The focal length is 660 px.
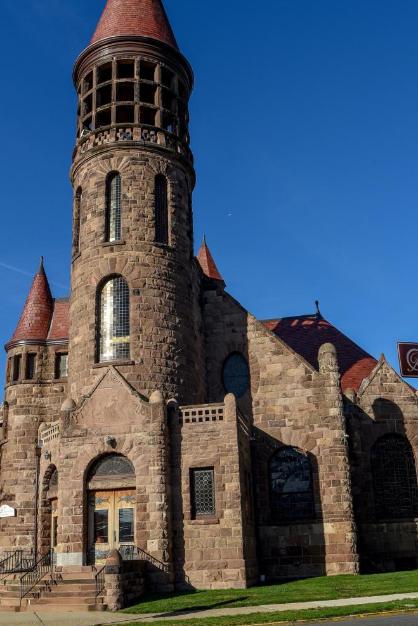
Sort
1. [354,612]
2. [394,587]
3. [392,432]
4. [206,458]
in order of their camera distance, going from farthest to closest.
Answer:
[392,432]
[206,458]
[394,587]
[354,612]

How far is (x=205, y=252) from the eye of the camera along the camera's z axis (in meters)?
46.0

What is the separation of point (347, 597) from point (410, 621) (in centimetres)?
474

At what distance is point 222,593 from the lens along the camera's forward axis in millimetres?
20510

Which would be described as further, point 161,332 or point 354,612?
point 161,332

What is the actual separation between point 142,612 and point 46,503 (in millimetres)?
13184

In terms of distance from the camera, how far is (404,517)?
91.3ft

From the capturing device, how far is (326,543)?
2588 centimetres

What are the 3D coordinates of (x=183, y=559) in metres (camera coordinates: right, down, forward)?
(-0.92, 8.88, 23.18)

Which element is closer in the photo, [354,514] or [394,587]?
[394,587]

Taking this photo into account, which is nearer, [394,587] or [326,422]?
[394,587]

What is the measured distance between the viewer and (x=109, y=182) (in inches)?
1220

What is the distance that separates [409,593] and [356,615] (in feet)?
15.2

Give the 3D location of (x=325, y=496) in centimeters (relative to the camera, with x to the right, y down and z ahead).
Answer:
(479, 752, 2651)

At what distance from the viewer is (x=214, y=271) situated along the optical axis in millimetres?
45321

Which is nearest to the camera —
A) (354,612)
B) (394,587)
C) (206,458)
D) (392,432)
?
(354,612)

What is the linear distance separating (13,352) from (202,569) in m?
18.3

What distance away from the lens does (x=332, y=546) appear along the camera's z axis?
25744 millimetres

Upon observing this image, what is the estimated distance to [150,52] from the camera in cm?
3274

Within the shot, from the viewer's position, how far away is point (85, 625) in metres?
14.9

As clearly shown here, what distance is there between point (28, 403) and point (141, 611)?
61.6 ft

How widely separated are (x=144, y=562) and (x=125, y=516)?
200 centimetres

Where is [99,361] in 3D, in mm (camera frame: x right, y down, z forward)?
(-4632, 2064, 28064)
